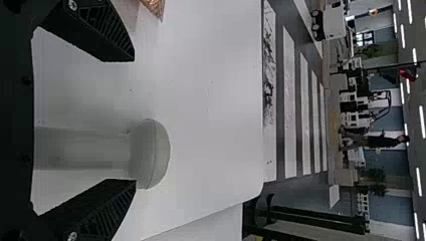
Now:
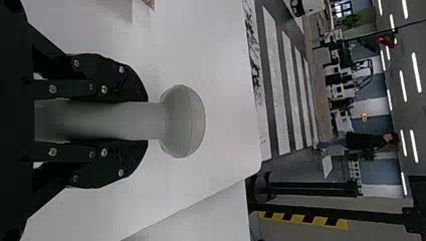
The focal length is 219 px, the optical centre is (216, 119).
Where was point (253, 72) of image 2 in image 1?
[266, 91]
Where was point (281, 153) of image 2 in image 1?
[287, 176]
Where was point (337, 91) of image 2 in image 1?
[351, 119]
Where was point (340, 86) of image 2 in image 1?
[354, 115]
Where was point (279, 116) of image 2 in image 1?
[289, 138]
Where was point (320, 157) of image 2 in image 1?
[327, 185]
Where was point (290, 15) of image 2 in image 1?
[310, 38]
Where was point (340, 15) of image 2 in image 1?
[360, 44]
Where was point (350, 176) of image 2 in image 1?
[358, 209]
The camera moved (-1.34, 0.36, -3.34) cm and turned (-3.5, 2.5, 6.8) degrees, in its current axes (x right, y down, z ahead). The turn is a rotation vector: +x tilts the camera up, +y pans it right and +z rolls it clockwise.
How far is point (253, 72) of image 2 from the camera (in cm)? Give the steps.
Same point in image 1: (266, 91)
Lens distortion: small
Without the rotation = (266, 91) rotated by (3.5, -2.5, -6.8) degrees = (252, 72)
Shift in x = 252 − 253 = -1 px, too small to triangulate
Depth ≈ 262.7 cm
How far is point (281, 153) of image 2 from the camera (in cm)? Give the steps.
Same point in image 1: (287, 176)
Lens distortion: small
Without the rotation = (287, 176) rotated by (3.5, -2.5, -6.8) degrees = (281, 153)
Shift in x = 281 − 281 = 0 px, too small to triangulate
Depth ≈ 314.5 cm
